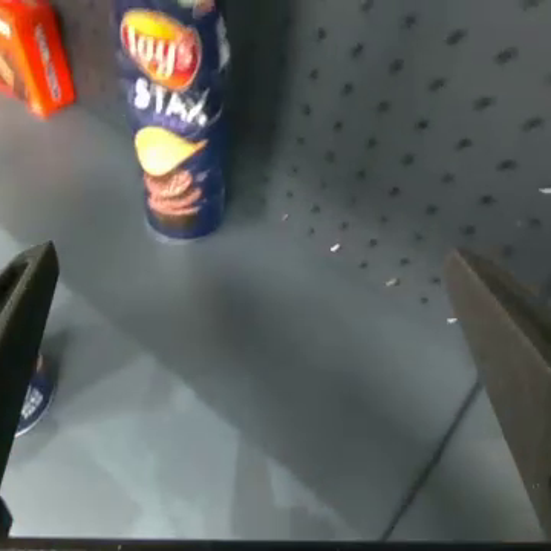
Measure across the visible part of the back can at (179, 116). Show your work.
True size ≈ 5.9 cm
Edges: (132, 122), (223, 112)
Size in the image = √((223 - 132)² + (122 - 112)²) = 92 px
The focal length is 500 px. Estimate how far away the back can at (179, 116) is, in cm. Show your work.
Depth = focal length × true size / size in the image = 500 × 5.9 / 92 = 32.1 cm
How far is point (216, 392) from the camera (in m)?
0.342
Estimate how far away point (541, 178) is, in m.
0.257
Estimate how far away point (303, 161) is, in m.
0.358
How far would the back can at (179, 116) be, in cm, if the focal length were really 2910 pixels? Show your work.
Depth = focal length × true size / size in the image = 2910 × 5.9 / 92 = 186.6 cm
